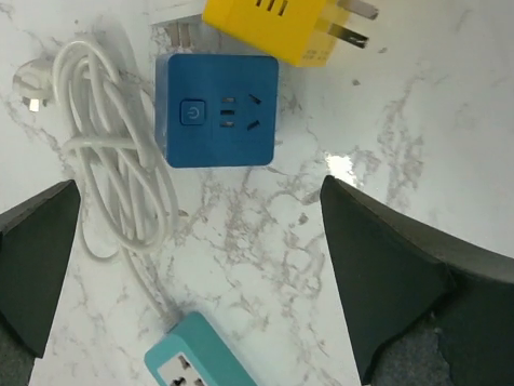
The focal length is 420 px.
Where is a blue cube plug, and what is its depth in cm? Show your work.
Pixel: (214, 98)
Endpoints: (215, 165), (217, 54)
Span in the image = sqrt((217 - 215)^2 + (165 - 54)^2) = 111 px
Actual span: about 5.8 cm
Distance = focal length * actual span / span in the image = 420 * 5.8 / 111 = 21.9 cm
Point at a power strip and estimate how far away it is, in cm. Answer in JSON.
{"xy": [190, 362], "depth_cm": 29.9}
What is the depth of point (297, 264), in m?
0.28
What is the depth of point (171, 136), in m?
0.22
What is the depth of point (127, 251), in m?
0.33
